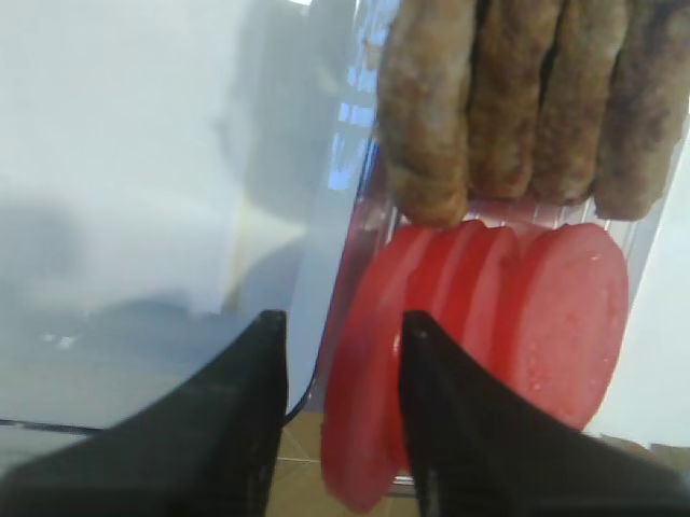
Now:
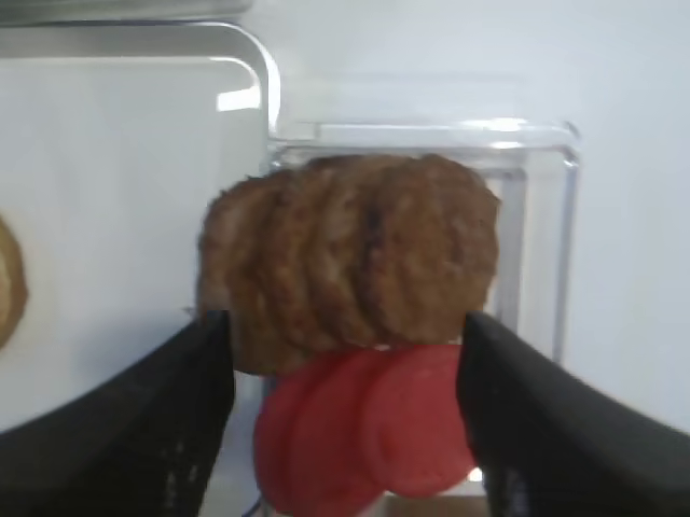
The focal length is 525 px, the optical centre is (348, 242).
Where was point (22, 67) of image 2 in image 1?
out of view
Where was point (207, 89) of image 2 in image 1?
out of view
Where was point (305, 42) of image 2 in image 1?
out of view
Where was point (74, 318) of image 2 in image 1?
out of view
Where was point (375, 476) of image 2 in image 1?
hidden
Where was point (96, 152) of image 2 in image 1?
out of view
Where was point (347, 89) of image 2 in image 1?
out of view
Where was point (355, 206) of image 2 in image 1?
out of view
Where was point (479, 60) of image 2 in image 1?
out of view
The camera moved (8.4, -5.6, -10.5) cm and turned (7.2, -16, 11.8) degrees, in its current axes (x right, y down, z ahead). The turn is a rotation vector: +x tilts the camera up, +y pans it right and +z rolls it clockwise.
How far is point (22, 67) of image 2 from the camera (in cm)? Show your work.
Match in image 1: out of view, so can't triangulate
Estimated depth ≈ 27.9 cm
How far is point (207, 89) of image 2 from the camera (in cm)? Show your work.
Match in image 1: out of view, so can't triangulate
Estimated depth ≈ 27.6 cm
